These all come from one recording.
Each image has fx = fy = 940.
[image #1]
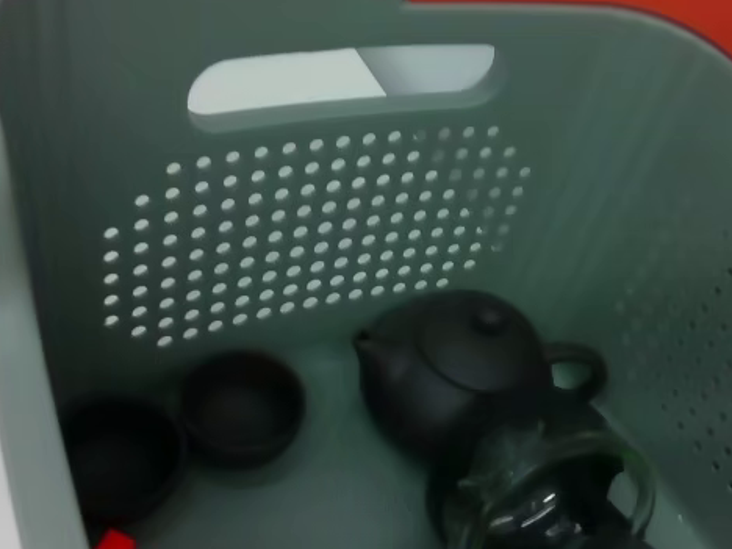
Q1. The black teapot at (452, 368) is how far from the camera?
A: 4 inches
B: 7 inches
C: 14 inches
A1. C: 14 inches

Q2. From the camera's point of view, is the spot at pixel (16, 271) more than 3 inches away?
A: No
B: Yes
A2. B: Yes

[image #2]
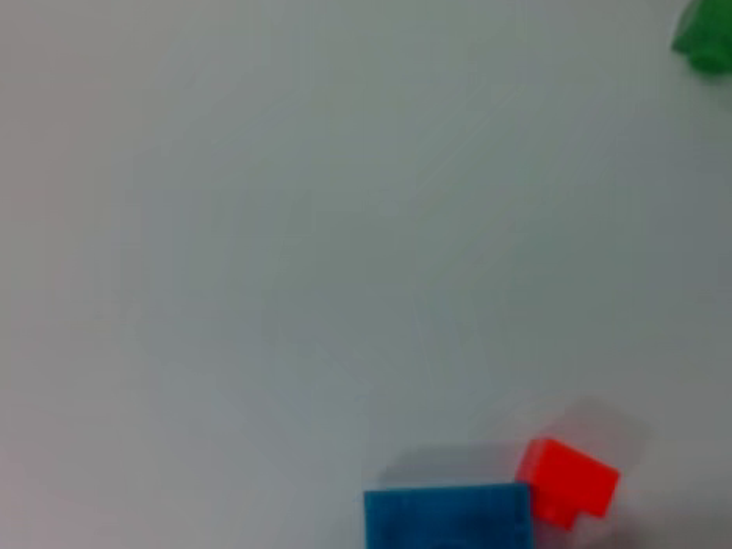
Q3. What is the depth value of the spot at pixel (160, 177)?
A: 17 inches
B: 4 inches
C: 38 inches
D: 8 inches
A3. D: 8 inches

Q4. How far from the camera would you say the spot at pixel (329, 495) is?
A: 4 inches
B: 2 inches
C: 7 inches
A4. C: 7 inches

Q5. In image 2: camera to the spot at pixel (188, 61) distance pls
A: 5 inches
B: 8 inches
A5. B: 8 inches

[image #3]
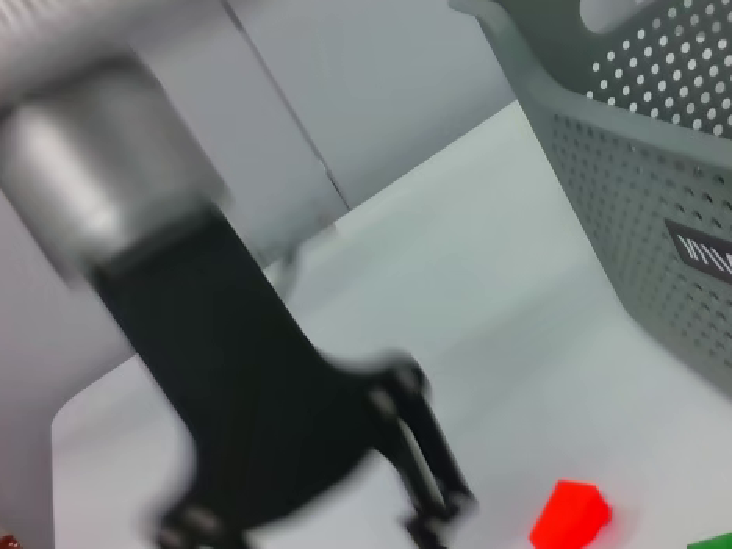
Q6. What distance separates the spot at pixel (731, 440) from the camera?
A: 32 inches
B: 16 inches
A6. B: 16 inches

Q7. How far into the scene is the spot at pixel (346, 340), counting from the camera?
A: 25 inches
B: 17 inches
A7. A: 25 inches

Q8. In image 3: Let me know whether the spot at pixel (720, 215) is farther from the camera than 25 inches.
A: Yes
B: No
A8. B: No

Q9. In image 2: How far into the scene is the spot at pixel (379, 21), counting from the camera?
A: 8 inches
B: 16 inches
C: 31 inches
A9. A: 8 inches

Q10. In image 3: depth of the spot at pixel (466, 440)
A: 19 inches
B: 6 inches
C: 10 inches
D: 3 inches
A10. A: 19 inches

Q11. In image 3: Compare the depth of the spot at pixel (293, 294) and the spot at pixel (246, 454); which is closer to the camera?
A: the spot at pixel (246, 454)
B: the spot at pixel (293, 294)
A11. A: the spot at pixel (246, 454)

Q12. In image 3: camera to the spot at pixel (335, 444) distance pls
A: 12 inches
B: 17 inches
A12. A: 12 inches

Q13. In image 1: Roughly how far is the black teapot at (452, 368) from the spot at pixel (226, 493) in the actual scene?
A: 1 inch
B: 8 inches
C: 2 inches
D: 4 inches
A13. D: 4 inches

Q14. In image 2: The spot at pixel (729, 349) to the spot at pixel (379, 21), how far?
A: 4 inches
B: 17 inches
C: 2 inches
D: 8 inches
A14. A: 4 inches

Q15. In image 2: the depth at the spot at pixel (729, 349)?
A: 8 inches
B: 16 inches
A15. A: 8 inches

